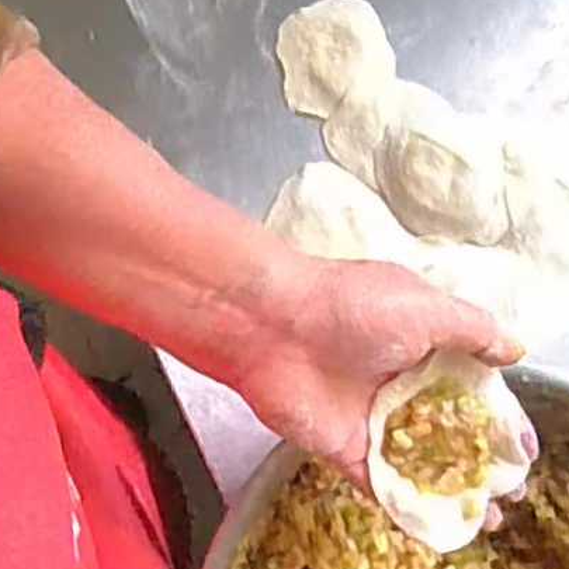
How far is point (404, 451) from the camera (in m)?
0.346
